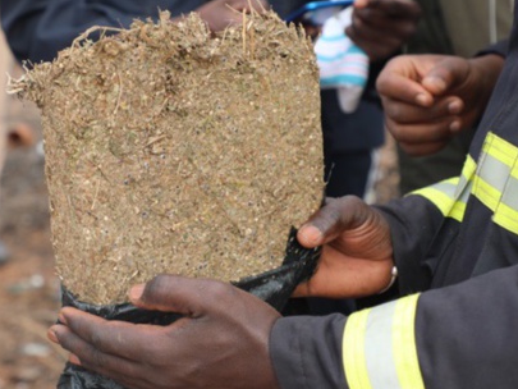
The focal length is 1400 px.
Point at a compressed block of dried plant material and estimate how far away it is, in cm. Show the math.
Location: (178, 151)
Edges: (53, 220), (316, 72)
Apparent size = √((316 − 53)² + (220 − 72)²) = 302 px
True size ≈ 26.5 cm
Depth = focal length × true size ÷ apparent size = 1400 × 26.5 ÷ 302 = 122.8 cm
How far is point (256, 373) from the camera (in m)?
1.152
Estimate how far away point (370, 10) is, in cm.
176.3
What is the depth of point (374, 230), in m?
1.349
